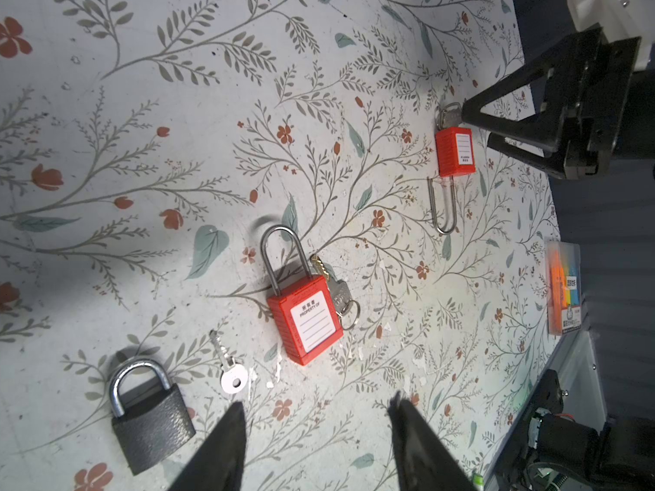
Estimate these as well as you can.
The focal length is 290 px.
Input: so is the grey padlock more than 0.2 m from the fingertips in a straight line or what?
Output: No.
Input: Where the grey padlock at (151,422) currently is, that's where the small key at (229,368) should go; what's the move in the camera's left/right, up/down and forward/back directions? Round it.
Output: 0.03 m left, then 0.01 m down, then 0.03 m back.
